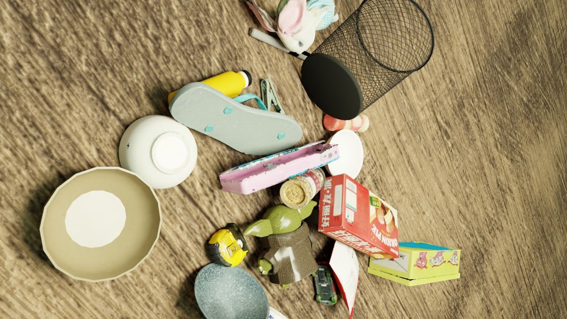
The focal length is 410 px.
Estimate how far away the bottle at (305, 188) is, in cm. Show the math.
Endpoints: (280, 197), (325, 178)
Physical span ≈ 9.1 cm
Span in the image = √((325 − 280)² + (197 − 178)²) = 49 px
Depth = focal length × physical span / span in the image = 410 × 9.1 / 49 = 76.1 cm
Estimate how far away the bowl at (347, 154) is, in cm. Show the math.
Endpoints: (349, 129), (350, 177)
Physical span ≈ 9.9 cm
Span in the image = √((350 − 349)² + (177 − 129)²) = 48 px
Depth = focal length × physical span / span in the image = 410 × 9.9 / 48 = 84.6 cm
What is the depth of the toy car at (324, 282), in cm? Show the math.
Endpoints: (319, 264), (329, 305)
Physical span ≈ 8.8 cm
Span in the image = √((329 − 319)² + (305 − 264)²) = 42 px
Depth = focal length × physical span / span in the image = 410 × 8.8 / 42 = 85.9 cm
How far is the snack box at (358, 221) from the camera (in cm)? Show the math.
Endpoints: (319, 198), (398, 236)
Physical span ≈ 18.3 cm
Span in the image = √((398 − 319)² + (236 − 198)²) = 88 px
Depth = focal length × physical span / span in the image = 410 × 18.3 / 88 = 85.3 cm
